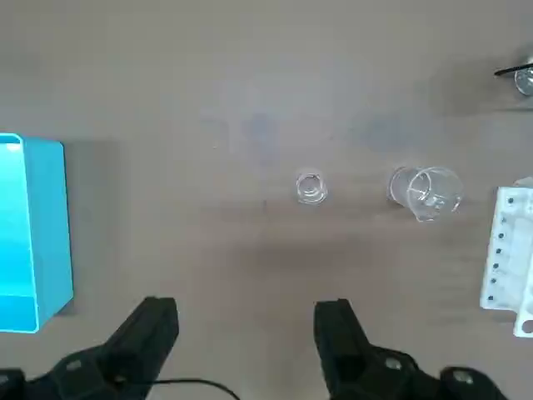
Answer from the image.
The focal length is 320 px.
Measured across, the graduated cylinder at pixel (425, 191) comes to 12.7 cm.
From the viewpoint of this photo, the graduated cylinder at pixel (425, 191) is 55.3 cm away.
